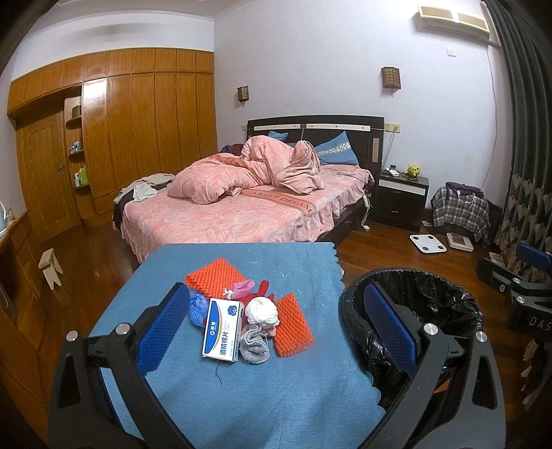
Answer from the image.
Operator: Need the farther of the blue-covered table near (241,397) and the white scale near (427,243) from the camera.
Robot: My answer is the white scale.
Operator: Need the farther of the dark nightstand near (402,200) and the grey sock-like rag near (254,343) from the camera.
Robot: My answer is the dark nightstand.
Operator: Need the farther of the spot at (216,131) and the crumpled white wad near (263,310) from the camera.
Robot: My answer is the spot at (216,131).
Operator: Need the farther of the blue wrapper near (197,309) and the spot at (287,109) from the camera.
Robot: My answer is the spot at (287,109).
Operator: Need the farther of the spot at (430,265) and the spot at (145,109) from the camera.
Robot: My answer is the spot at (145,109).
